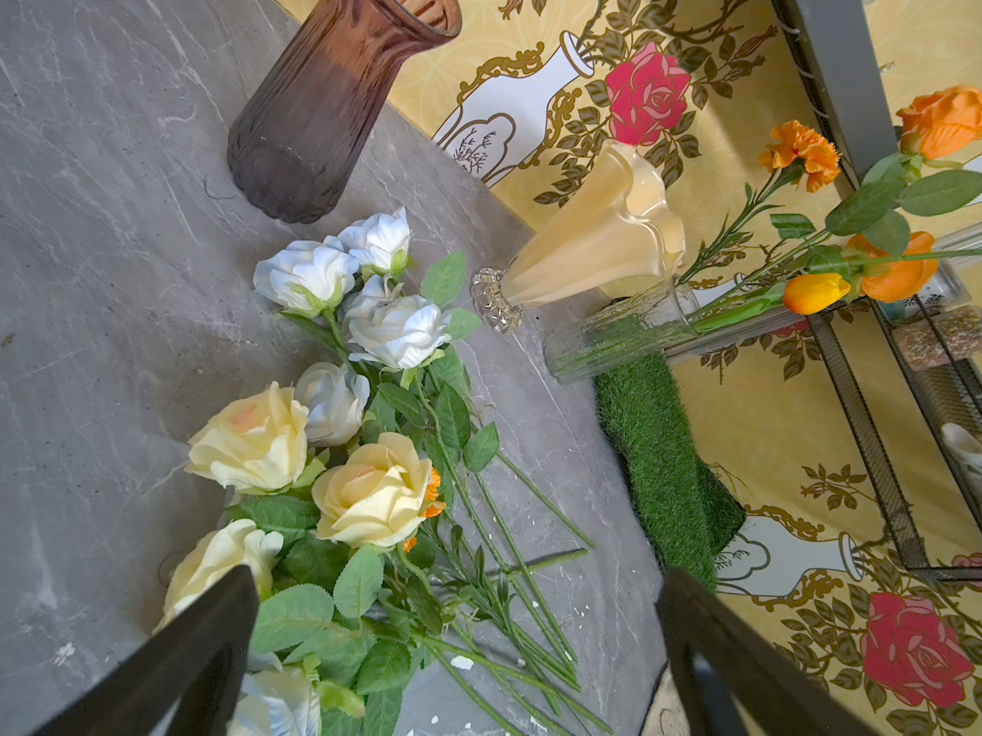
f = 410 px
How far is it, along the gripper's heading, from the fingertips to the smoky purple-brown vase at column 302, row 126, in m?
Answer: 0.299 m
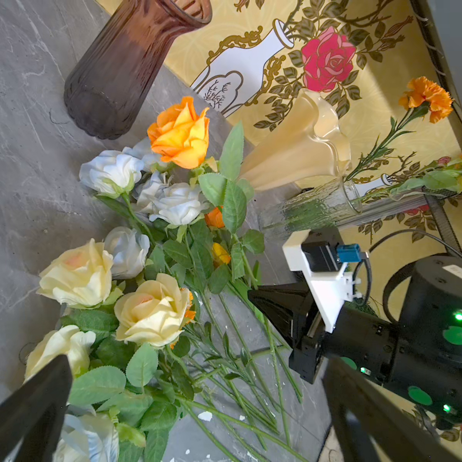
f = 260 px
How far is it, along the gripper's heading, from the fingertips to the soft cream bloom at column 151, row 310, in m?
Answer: 0.129 m
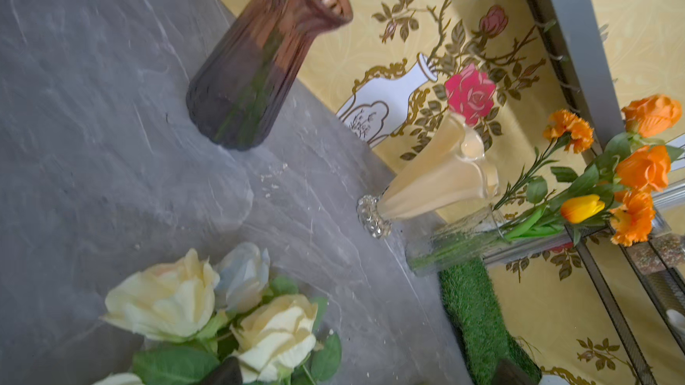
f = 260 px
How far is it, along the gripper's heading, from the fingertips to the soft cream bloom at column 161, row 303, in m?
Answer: 0.067 m
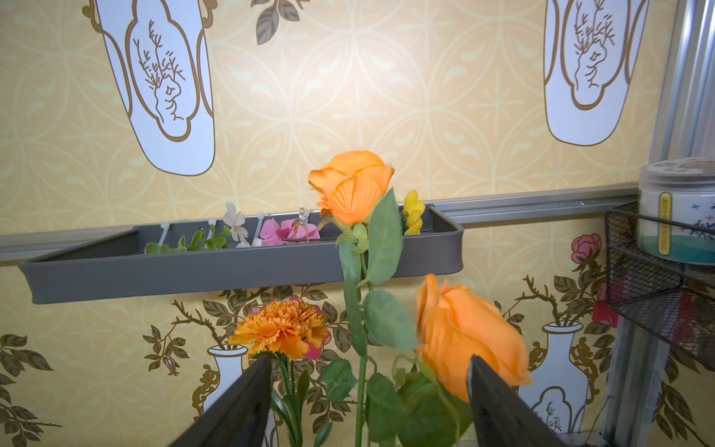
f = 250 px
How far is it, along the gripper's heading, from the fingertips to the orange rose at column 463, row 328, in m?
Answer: 0.032 m
